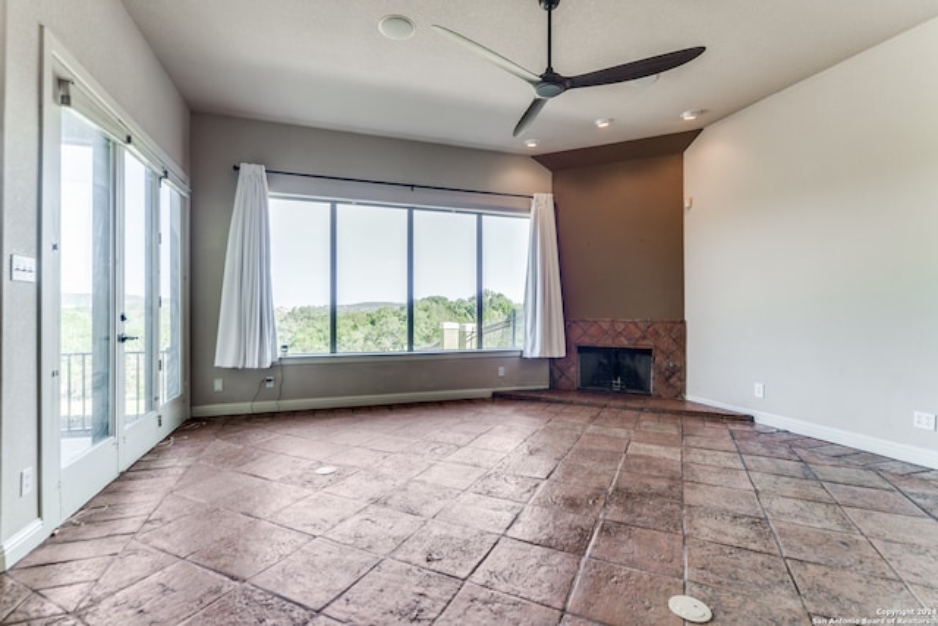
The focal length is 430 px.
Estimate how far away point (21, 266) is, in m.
1.920
